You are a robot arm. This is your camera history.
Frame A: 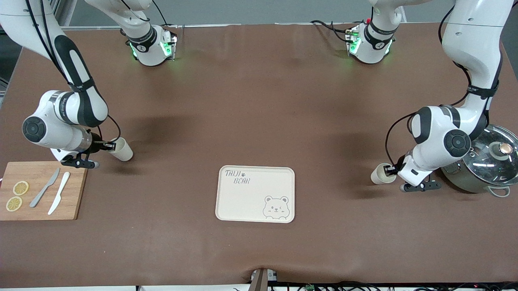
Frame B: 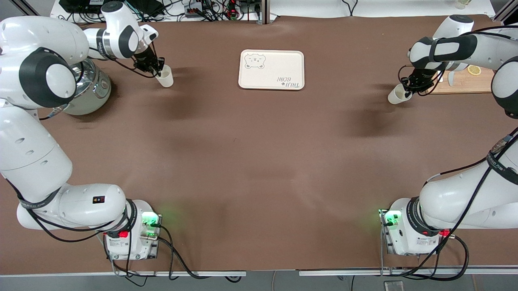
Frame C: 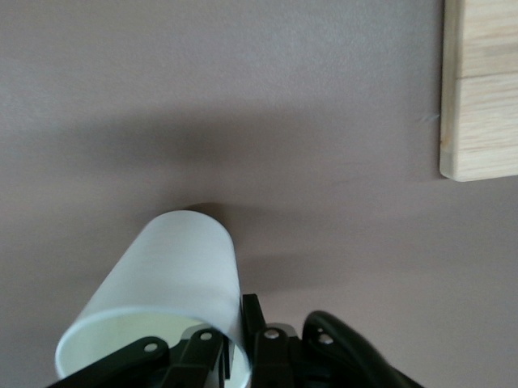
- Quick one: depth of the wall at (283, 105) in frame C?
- I'd estimate 17.0 cm.
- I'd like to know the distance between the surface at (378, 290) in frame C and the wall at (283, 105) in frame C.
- Around 13.6 cm.
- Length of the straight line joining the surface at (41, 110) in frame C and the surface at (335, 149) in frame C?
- The distance is about 16.4 cm.
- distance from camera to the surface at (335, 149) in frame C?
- Estimated at 17.8 cm.
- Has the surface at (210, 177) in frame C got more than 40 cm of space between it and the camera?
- No
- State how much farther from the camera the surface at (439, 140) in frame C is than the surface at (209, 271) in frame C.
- by 3.5 cm
